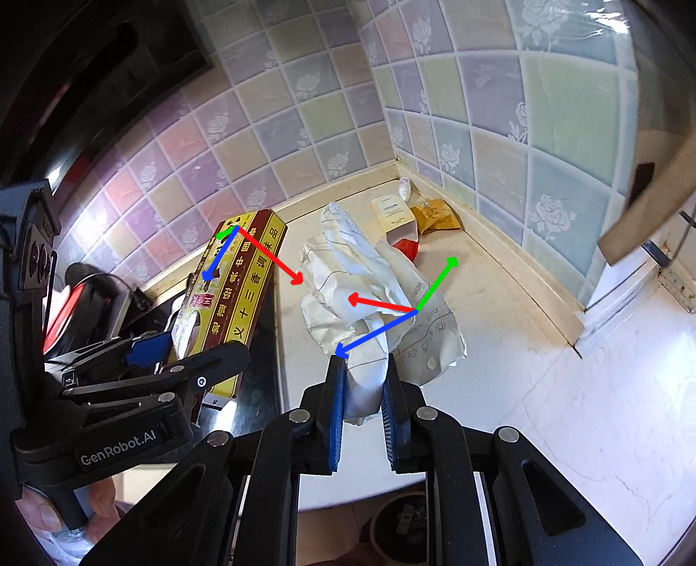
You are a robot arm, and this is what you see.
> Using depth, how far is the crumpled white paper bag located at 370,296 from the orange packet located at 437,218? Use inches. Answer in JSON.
{"value_in": 14.1}
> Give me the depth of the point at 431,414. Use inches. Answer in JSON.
{"value_in": 3.0}
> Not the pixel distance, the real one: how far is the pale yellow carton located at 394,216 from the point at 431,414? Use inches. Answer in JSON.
{"value_in": 14.7}
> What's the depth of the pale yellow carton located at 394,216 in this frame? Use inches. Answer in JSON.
{"value_in": 16.1}
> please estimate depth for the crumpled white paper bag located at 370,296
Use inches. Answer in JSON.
{"value_in": 4.4}
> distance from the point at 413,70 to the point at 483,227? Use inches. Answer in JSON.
{"value_in": 11.0}
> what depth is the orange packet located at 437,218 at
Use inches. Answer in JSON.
{"value_in": 16.5}
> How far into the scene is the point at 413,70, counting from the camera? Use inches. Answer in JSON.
{"value_in": 12.2}
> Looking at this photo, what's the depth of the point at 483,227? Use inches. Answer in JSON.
{"value_in": 14.2}
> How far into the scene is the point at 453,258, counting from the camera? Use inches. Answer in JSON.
{"value_in": 15.3}
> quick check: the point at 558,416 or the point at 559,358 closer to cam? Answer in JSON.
{"value": "point at 558,416"}
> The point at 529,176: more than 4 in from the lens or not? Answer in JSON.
{"value": true}
